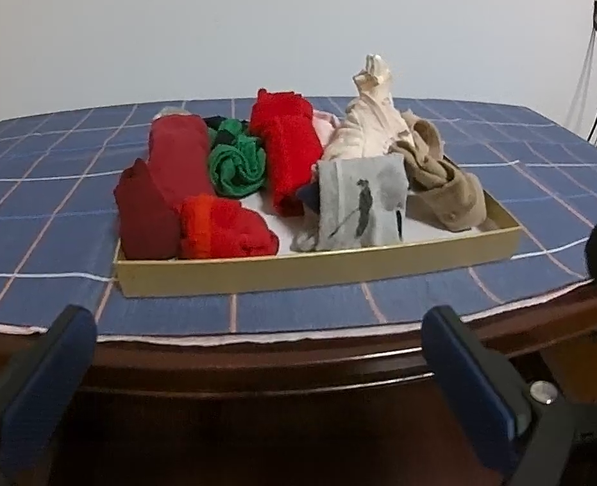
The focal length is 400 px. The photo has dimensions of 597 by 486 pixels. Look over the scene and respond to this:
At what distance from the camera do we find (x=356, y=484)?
12.14 inches

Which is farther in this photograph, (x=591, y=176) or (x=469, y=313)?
(x=591, y=176)

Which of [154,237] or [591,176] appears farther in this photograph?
[591,176]

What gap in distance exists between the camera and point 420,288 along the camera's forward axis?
0.880 feet

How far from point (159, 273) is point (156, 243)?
0.031 meters

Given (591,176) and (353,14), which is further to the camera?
(353,14)

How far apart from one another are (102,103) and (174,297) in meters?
0.617

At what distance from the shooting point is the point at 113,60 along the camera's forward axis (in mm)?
639

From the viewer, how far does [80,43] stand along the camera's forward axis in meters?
0.607

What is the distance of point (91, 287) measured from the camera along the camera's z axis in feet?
0.826

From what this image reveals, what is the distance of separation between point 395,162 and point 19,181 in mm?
430

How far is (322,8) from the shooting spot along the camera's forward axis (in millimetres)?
642

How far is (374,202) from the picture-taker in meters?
0.337

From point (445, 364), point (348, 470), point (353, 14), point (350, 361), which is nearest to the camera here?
point (445, 364)

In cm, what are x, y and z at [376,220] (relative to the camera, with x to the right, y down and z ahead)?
(6.8, -1.8, 33.6)

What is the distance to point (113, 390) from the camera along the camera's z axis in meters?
0.217

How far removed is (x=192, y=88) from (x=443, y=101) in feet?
1.732

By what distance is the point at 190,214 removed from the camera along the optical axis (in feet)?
0.876

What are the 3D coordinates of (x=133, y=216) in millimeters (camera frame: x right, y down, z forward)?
(-115, -17, 259)

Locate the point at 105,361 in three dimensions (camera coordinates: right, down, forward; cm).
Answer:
(-11.2, 7.4, 20.8)

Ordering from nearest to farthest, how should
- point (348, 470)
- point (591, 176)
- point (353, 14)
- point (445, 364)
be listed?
1. point (445, 364)
2. point (348, 470)
3. point (591, 176)
4. point (353, 14)

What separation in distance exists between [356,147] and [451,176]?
94mm

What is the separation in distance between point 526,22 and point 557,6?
0.119 m
